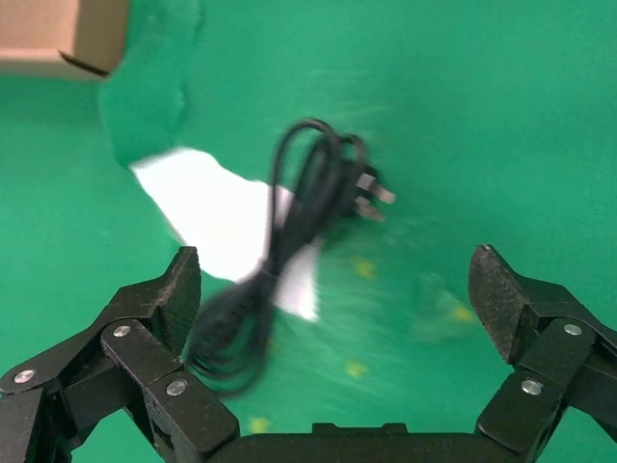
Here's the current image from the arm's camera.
<question>Which has the larger distance to the camera, point (73,149) or point (244,305)?</question>
<answer>point (73,149)</answer>
<question>Is point (219,150) in excess of 20 cm from the lens? (Y/N)</question>
<answer>Y</answer>
<question>Are the camera and point (402,149) separated by more than 50 cm? (Y/N)</question>
<answer>N</answer>
<question>How far from point (256,402) is point (352,29)? Answer in cm. Just the number.</question>
<answer>28.3</answer>
<question>How far is point (352,29) from where the picture was taken? Answer in cm. Just the number.</question>
<answer>29.0</answer>
<question>What's the depth to point (496,186)? Answer in cm. Just the number.</question>
<answer>26.8</answer>
